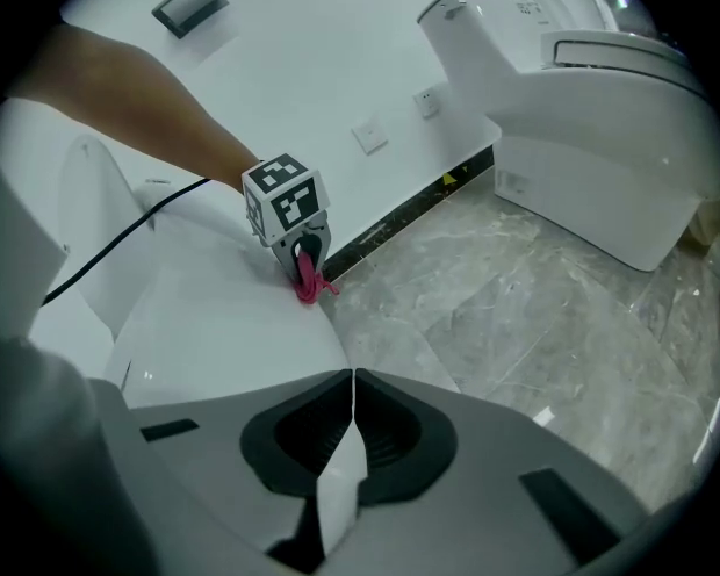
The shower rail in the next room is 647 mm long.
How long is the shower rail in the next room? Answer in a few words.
647 mm
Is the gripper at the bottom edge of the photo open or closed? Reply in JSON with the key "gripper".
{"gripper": "closed"}
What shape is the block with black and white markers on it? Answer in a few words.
Roughly a cube
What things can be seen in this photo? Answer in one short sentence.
An arm, two grippers, a pinkish-red cloth, a white piece of cloth or paper, white bathroom fixtures, a black cable, wall plates and a grey marbled floor are in view.
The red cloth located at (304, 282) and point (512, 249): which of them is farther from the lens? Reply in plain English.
Of the red cloth located at (304, 282) and point (512, 249), the one farther from the camera is point (512, 249).
